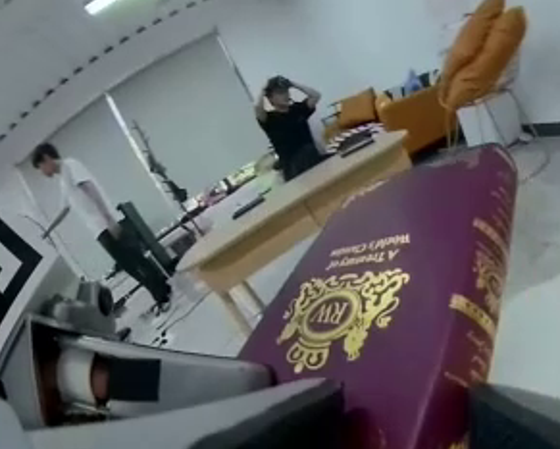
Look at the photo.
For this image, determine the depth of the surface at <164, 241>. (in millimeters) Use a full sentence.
The camera is separated from the surface at <164, 241> by 4358 mm.
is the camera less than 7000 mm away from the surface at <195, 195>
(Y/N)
Y
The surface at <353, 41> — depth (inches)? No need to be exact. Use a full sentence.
In camera coordinates, the surface at <353, 41> has a depth of 111 in.
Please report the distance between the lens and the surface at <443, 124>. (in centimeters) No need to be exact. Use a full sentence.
The camera is separated from the surface at <443, 124> by 189 cm.
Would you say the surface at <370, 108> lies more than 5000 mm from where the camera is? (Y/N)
N
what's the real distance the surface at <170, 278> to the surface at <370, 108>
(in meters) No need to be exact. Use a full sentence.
Going straight from the surface at <170, 278> to the surface at <370, 108> covers 3.08 m.
